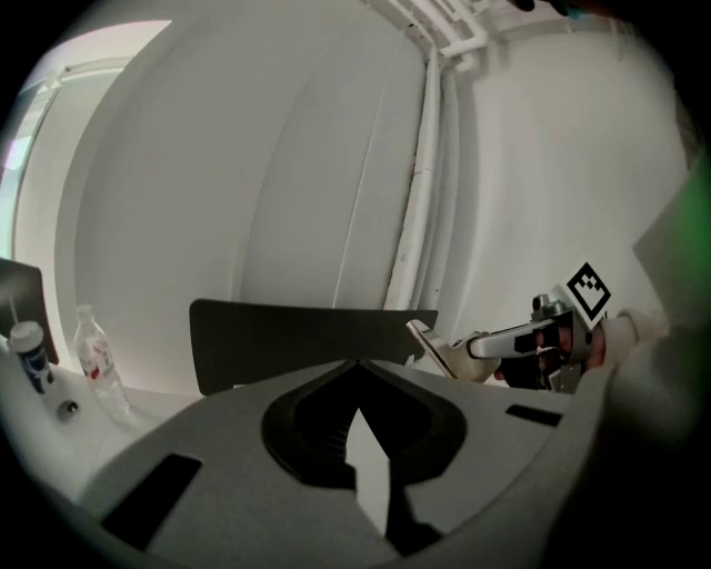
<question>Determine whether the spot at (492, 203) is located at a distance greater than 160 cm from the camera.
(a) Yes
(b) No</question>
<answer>(b) No</answer>
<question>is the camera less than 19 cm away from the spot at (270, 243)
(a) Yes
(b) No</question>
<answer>(b) No</answer>
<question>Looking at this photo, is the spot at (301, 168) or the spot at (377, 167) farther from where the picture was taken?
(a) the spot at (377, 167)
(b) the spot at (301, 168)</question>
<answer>(a) the spot at (377, 167)</answer>
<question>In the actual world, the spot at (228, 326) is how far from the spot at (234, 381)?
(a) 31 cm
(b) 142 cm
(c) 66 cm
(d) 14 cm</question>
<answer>(d) 14 cm</answer>
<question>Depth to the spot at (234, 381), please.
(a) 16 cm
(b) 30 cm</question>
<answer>(b) 30 cm</answer>
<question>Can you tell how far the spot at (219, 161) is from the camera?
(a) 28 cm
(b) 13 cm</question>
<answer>(a) 28 cm</answer>
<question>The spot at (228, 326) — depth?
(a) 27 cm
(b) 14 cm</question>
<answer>(a) 27 cm</answer>
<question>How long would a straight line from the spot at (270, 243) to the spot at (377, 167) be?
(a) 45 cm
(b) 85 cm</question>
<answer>(a) 45 cm</answer>
